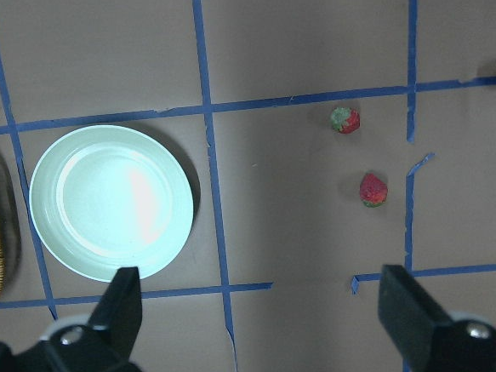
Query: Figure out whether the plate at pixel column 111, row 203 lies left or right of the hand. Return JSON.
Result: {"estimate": "left"}
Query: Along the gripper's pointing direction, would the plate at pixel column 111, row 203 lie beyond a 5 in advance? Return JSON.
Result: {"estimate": true}
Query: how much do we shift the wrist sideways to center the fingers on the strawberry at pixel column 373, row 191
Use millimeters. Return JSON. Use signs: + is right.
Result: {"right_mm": 148}
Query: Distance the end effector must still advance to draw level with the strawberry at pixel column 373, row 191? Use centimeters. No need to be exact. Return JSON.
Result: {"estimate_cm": 31}
